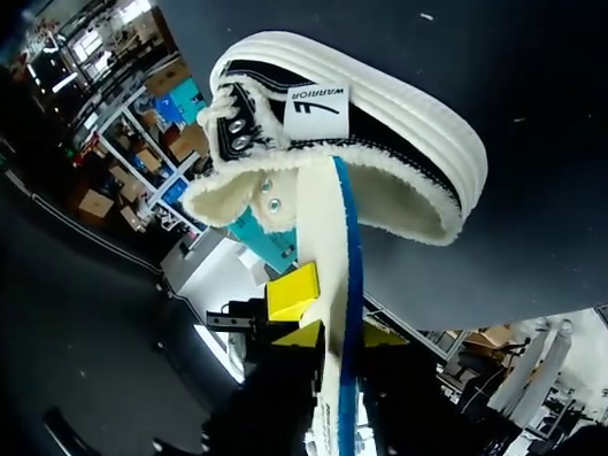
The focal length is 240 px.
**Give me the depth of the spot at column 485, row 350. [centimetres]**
Depth: 160.6 centimetres.

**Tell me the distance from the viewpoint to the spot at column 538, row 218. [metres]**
About 0.093 metres from the camera.

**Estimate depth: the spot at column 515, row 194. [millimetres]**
Looks like 100 millimetres.

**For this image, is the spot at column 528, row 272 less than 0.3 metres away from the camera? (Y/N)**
Y.

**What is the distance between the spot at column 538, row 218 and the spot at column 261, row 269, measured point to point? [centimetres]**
I get 382.8 centimetres.

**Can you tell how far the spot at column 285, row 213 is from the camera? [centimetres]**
Roughly 18.6 centimetres.

